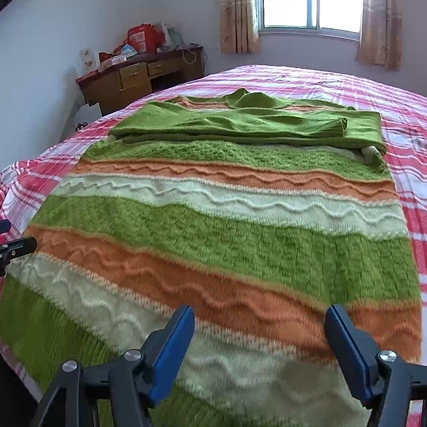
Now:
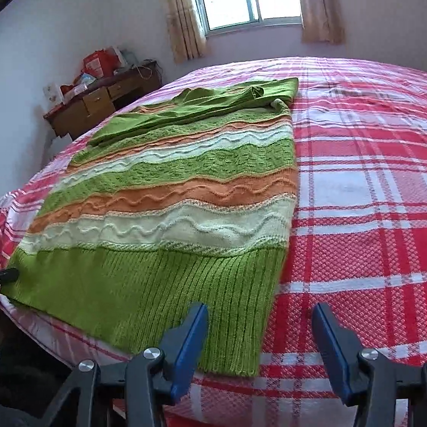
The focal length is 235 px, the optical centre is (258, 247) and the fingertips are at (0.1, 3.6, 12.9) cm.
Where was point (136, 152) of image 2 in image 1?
[173, 175]
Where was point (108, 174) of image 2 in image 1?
[128, 204]
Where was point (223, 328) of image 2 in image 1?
out of view
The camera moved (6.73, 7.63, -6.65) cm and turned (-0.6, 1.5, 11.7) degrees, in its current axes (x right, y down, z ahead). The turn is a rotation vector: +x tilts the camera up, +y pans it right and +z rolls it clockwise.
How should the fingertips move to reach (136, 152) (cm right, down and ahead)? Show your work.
In image 1: (173, 175)
Lens distortion: too large to triangulate
Depth: about 26.4 cm
Right of the camera: about -16.2 cm
Down from the camera: about -12.6 cm
From the fingertips = (right, down, depth) - fingertips = (-16.2, -12.6, 26.4) - (0.1, 3.6, 12.9) = (-16.3, -16.2, 13.5) cm
Would closing now pinch that exact spot? no
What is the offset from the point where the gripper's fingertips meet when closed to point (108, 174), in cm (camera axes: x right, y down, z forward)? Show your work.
In image 1: (128, 204)
Lens distortion: too large to triangulate
Depth: about 24.3 cm
Right of the camera: about -19.0 cm
Down from the camera: about -9.2 cm
From the fingertips = (right, down, depth) - fingertips = (-19.0, -9.2, 24.3) - (0.1, 3.6, 12.9) = (-19.1, -12.8, 11.4) cm
Would closing now pinch that exact spot? no
